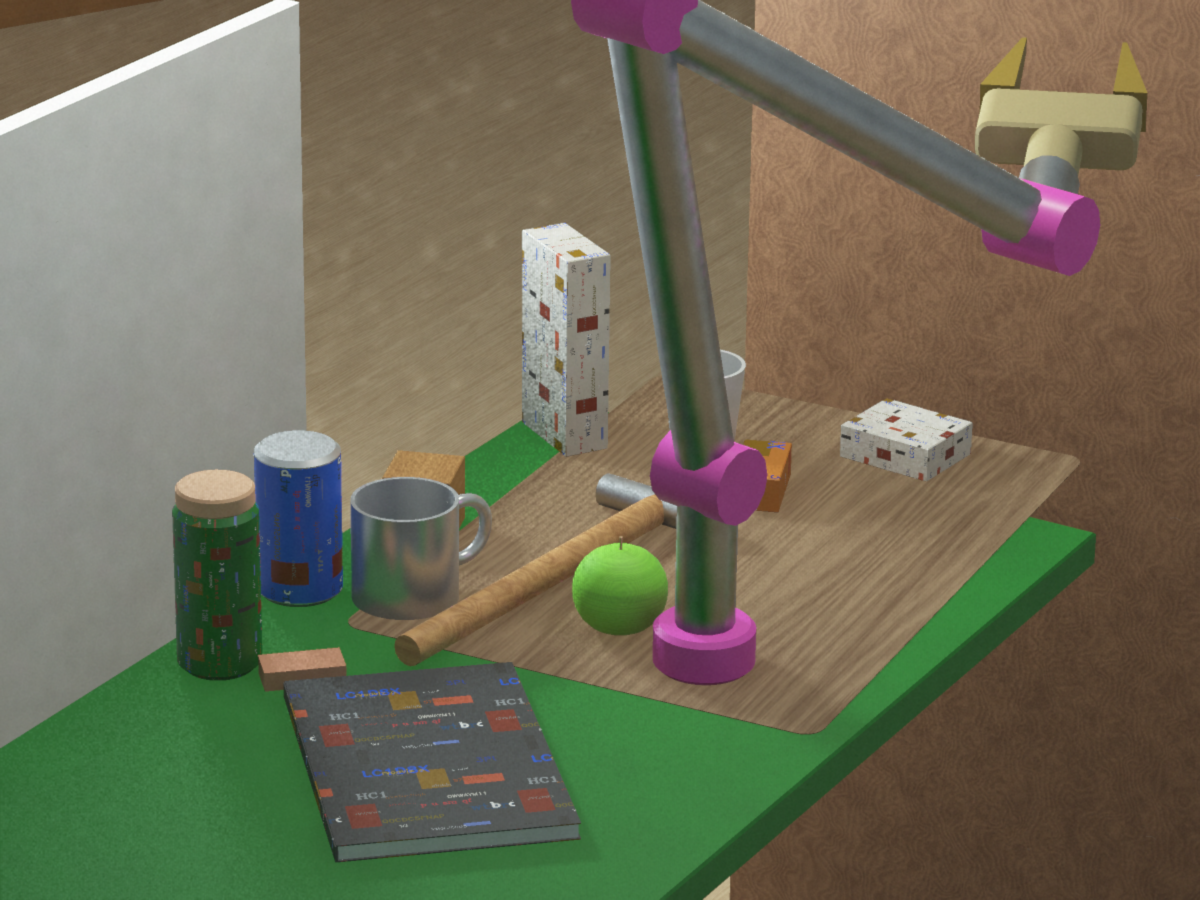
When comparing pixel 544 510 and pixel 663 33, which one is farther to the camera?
pixel 544 510

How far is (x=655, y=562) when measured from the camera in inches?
120.85

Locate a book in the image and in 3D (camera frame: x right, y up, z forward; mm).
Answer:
(428, 762), at (-120, -219, 2870)

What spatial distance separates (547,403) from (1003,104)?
52.5 cm

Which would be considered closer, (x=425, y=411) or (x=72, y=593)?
(x=72, y=593)

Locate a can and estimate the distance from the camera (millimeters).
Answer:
(299, 517), 3089 millimeters

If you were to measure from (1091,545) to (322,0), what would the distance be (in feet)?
12.696

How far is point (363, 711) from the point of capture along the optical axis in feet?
9.645

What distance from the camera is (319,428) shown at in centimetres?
527.8

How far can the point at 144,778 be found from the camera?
287.1 cm

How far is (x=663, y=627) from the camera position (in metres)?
3.020

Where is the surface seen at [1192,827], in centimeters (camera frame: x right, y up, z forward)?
(54.3, -34.6, 374.7)

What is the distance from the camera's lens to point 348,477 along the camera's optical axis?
202.29 inches

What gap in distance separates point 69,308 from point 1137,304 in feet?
3.086

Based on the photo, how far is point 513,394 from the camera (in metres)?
5.389

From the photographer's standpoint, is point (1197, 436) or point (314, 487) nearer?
point (314, 487)

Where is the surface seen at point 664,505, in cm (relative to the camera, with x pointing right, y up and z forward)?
(5.1, -4.4, 325.1)

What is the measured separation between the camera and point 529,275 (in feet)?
11.111

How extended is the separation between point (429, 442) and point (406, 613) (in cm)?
214.5
